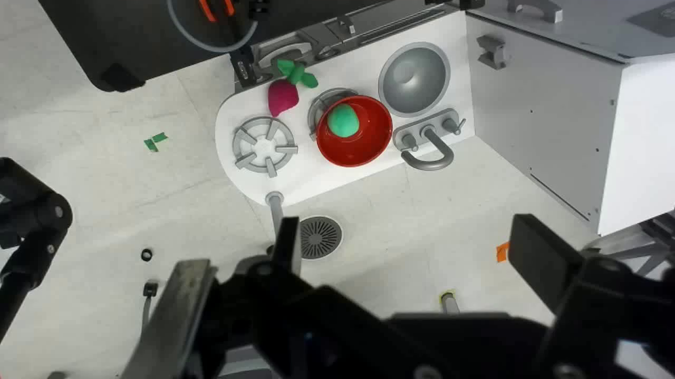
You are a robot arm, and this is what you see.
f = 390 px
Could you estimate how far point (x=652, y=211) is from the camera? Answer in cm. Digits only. 67.6
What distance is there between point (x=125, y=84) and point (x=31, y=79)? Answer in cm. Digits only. 87.5
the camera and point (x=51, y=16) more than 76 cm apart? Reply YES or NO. NO.
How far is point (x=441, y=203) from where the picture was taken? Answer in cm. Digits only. 164.3
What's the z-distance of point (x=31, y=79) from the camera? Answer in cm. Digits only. 104.2
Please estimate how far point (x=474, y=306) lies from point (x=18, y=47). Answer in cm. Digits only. 210.1
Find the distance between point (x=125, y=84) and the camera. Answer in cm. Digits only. 42.5
